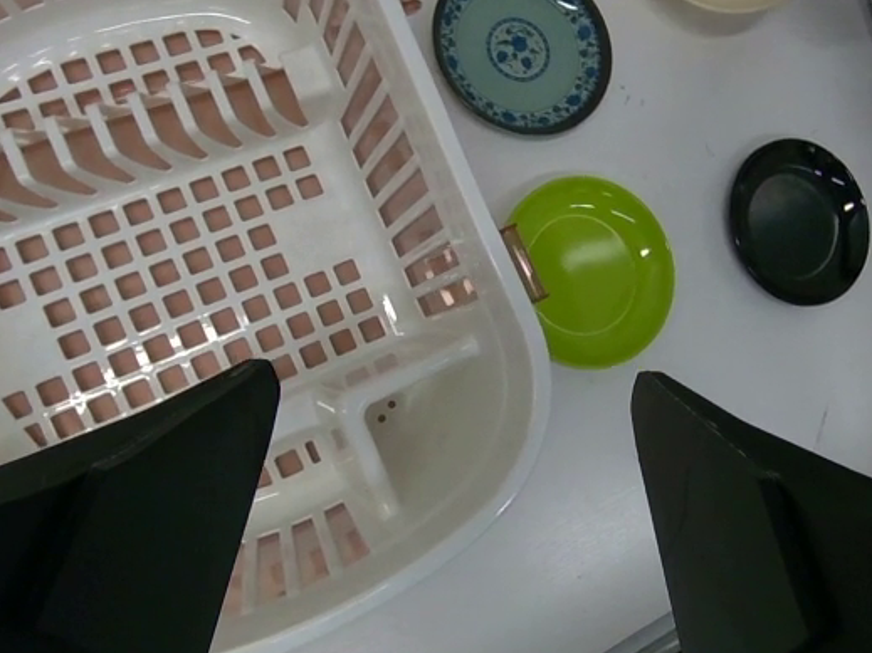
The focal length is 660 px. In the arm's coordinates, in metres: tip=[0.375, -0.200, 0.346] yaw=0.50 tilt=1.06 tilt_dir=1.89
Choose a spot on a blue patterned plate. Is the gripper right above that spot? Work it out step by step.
Blue patterned plate: at (520, 37)
Going straight down, the gripper lands at: (344, 394)
Offset right in the picture ~ 0.140 m
Offset up in the picture ~ 0.289 m
Picture right, in the arm's axes = (cos(yaw), sin(yaw)) = (cos(0.50), sin(0.50)) = (0.878, 0.479)
Picture up, in the arm's axes = (-sin(yaw), cos(yaw)) = (-0.479, 0.878)
Move = offset right * picture right + offset up * picture up = 0.140 * (0.878, 0.479) + 0.289 * (-0.479, 0.878) = (-0.016, 0.321) m
Target = tip + move = (0.375, -0.200) + (-0.016, 0.321) = (0.359, 0.121) m
Length of the move = sqrt((-0.016)**2 + 0.321**2) = 0.321 m
Lined up (within 0.02 m)? 0.321 >= 0.02, so no
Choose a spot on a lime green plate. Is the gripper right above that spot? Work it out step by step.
Lime green plate: at (595, 240)
Going straight down, the gripper lands at: (344, 394)
Offset right in the picture ~ 0.204 m
Offset up in the picture ~ 0.125 m
Picture right, in the arm's axes = (cos(yaw), sin(yaw)) = (cos(0.50), sin(0.50)) = (0.878, 0.479)
Picture up, in the arm's axes = (-sin(yaw), cos(yaw)) = (-0.479, 0.878)
Move = offset right * picture right + offset up * picture up = 0.204 * (0.878, 0.479) + 0.125 * (-0.479, 0.878) = (0.119, 0.207) m
Target = tip + move = (0.375, -0.200) + (0.119, 0.207) = (0.494, 0.007) m
Length of the move = sqrt(0.119**2 + 0.207**2) = 0.239 m
Lined up (within 0.02 m)? 0.239 >= 0.02, so no
